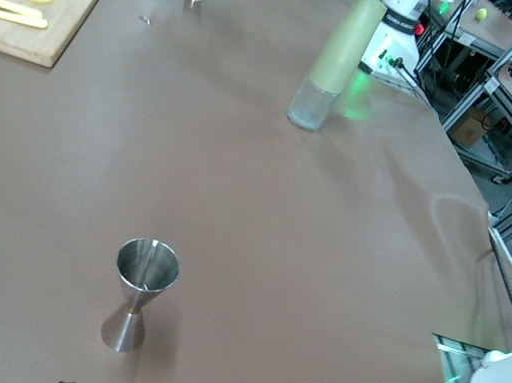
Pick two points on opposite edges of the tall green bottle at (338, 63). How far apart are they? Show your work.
Actual size ≈ 6.8 cm
Opposite edges: (320, 52), (354, 72)
Size in pixels = √((354 - 320)² + (72 - 52)²) = 39 px
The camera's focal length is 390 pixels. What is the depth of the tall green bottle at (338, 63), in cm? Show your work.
Distance from the camera = focal length × actual size / size in pixels = 390 × 6.8 / 39 = 68.0 cm
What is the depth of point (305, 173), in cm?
65.1
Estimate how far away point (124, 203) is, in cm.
46.9
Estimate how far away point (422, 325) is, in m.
0.521
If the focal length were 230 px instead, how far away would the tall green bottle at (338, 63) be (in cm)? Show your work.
Distance from the camera = focal length × actual size / size in pixels = 230 × 6.8 / 39 = 40.1 cm
